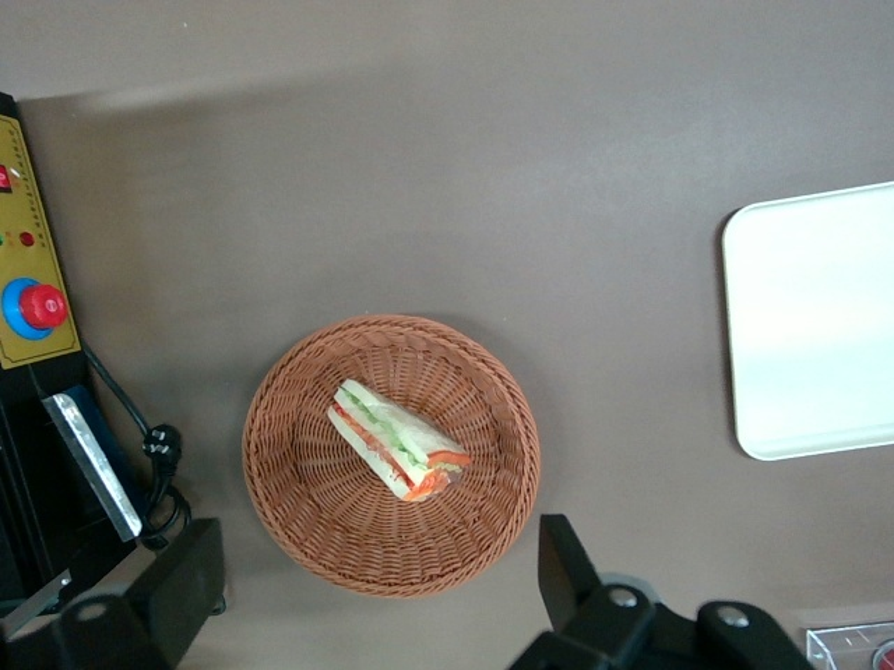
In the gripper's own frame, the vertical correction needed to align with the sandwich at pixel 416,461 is 4.1in down.
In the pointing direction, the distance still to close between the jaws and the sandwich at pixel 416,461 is 11.9in.
